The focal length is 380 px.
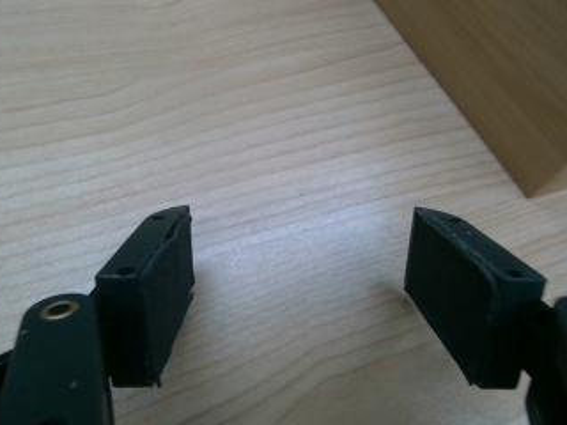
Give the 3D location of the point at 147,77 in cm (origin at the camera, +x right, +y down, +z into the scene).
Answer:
(-5.3, -5.3, 14.6)

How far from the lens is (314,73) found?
0.507ft

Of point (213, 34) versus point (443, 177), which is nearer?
point (443, 177)

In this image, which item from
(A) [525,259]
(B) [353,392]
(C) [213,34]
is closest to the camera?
(B) [353,392]

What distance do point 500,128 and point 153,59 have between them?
0.132m

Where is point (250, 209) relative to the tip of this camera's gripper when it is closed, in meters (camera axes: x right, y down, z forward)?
(-0.015, -0.007, 0.007)

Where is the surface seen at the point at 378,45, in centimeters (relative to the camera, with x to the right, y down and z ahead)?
(4.1, -7.2, 16.7)

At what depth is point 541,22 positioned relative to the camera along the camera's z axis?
0.368 feet

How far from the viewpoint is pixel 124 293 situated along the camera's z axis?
0.063 metres

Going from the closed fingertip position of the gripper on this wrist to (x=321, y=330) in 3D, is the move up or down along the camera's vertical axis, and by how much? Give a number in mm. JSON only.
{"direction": "down", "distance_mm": 25}

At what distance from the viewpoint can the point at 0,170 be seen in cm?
11.9

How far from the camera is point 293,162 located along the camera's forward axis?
0.430 feet

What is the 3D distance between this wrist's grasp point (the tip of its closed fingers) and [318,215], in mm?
12

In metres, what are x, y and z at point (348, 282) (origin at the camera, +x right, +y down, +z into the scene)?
(0.018, 0.020, 0.110)

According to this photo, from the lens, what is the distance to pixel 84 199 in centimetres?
11.7

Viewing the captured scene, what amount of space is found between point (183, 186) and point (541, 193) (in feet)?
0.384

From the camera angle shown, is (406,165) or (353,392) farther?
(406,165)

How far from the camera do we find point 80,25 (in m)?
0.159

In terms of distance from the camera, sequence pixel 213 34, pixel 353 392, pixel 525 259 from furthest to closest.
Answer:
pixel 213 34 > pixel 525 259 > pixel 353 392

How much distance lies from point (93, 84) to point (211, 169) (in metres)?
0.062

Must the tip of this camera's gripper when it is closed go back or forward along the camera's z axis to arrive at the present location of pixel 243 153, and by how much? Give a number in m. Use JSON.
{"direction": "forward", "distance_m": 0.019}

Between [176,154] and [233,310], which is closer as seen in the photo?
[233,310]

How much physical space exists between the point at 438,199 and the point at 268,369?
0.252ft

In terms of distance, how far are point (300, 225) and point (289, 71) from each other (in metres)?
0.070

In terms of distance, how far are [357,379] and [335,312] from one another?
0.057 ft

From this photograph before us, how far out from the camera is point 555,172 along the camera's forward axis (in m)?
0.120

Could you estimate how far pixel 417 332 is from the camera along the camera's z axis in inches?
4.12
